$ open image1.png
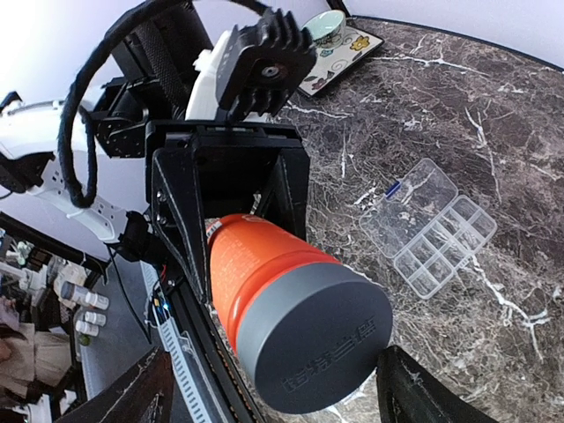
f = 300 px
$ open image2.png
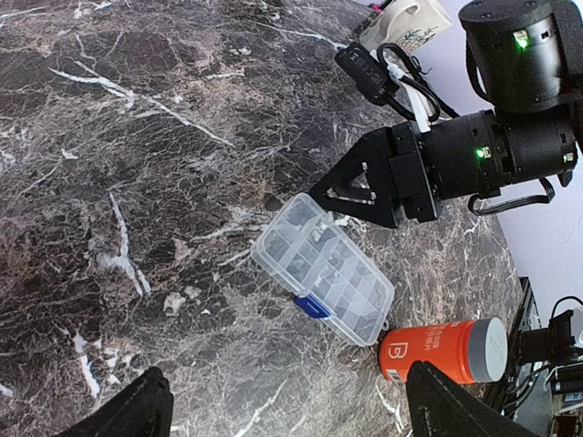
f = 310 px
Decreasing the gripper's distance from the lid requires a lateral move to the right.
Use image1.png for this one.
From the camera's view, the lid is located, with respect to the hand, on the right.
